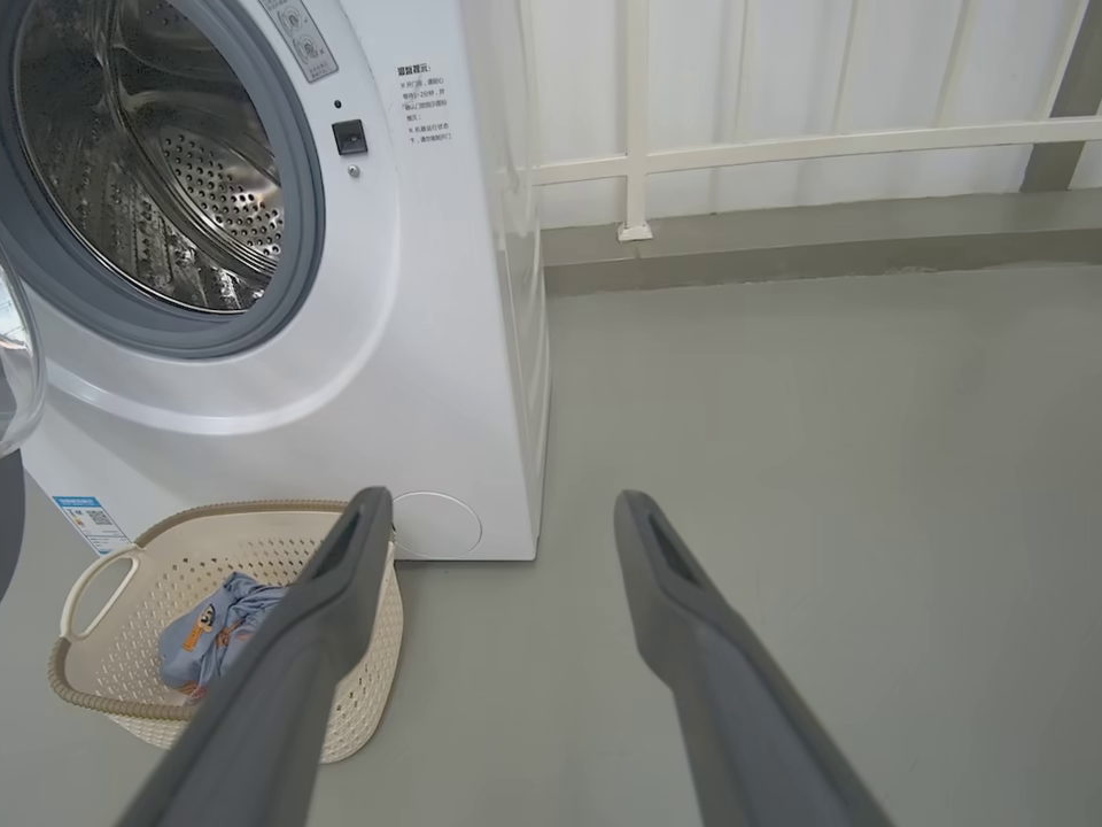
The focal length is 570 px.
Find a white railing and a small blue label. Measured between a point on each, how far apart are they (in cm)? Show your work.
White railing: at (783, 144), depth ≈ 103.5 cm
Small blue label: at (90, 523), depth ≈ 67.0 cm
Gap across the image ≈ 120.7 cm
Depth gap = 103.5 - 67.0 = 36.5 cm
Straight-line distance = sqrt(gap across the image^2 + depth gap^2) = sqrt(120.7^2 + 36.5^2) = 126.1 cm
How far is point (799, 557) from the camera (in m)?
0.577
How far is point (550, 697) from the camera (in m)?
0.500
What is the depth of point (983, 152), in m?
1.047
